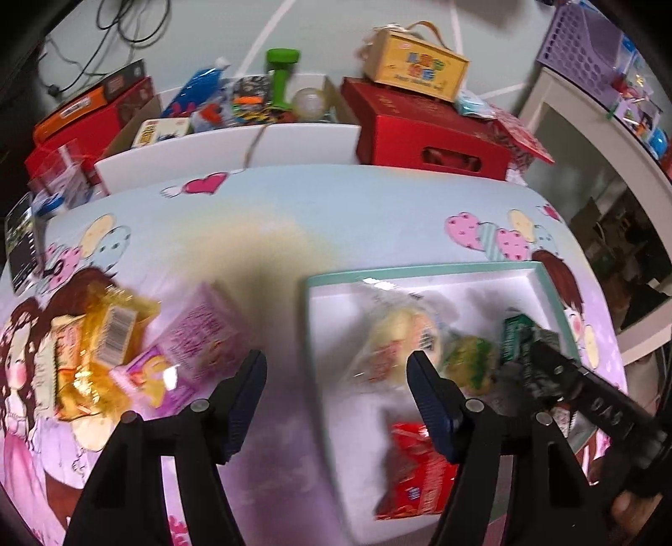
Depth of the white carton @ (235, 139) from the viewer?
28.2 cm.
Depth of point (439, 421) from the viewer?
7.3 cm.
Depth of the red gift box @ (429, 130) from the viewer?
36.1 cm.
